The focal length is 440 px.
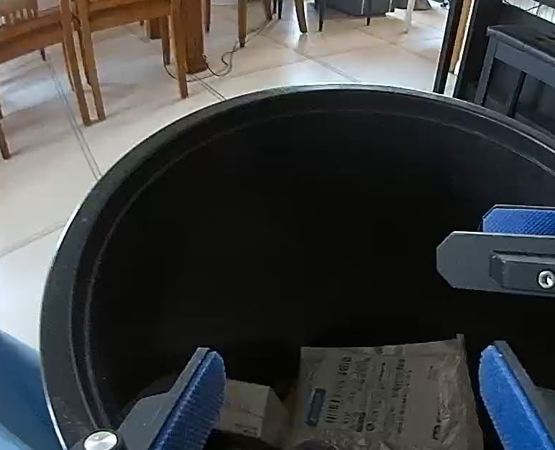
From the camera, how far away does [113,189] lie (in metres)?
0.170

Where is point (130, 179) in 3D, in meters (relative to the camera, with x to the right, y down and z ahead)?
(-0.062, -0.019, 0.179)

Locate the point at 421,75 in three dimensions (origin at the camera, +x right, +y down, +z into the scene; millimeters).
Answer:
(727, -790, 2153)

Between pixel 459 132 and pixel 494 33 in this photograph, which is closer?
pixel 459 132

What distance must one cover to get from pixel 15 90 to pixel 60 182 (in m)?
1.108

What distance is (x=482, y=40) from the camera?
1.615 meters

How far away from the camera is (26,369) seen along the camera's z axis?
0.301 metres

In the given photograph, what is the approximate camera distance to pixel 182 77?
1.914m

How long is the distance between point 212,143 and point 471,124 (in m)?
0.163

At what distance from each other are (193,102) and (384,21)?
172.9cm

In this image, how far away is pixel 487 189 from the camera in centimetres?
27.0

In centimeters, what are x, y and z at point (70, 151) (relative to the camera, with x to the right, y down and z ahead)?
(-81.5, -28.7, 159.3)

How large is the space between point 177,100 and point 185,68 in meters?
0.164

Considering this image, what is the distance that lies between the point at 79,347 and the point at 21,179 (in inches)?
64.63

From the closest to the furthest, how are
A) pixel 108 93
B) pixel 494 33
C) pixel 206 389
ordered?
pixel 206 389 < pixel 494 33 < pixel 108 93

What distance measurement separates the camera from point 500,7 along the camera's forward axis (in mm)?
1521

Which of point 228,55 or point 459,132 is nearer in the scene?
point 459,132

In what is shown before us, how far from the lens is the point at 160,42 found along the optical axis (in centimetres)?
246.2

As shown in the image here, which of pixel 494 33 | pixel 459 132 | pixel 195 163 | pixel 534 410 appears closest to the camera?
pixel 534 410

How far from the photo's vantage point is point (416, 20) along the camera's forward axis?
9.646ft

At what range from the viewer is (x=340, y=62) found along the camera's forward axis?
223.1cm

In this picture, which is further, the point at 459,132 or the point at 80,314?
the point at 459,132

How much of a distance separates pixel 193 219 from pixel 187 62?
6.784ft
